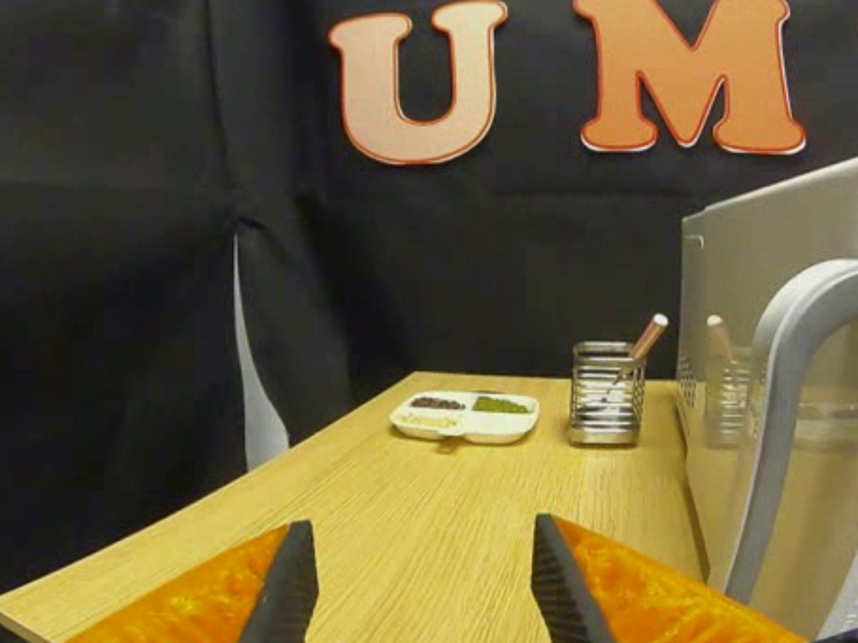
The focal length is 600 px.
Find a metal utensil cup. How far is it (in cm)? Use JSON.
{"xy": [604, 395], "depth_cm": 58.9}
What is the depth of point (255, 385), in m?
1.10
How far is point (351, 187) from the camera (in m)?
1.04
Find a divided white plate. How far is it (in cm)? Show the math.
Location: (466, 412)
Endpoints: (393, 411), (536, 421)
Size in pixels = √((536 - 393)² + (421 - 411)²) = 143 px
Actual size ≈ 15.8 cm
Depth = focal length × actual size / size in pixels = 600 × 15.8 / 143 = 66.3 cm
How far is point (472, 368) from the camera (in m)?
1.02
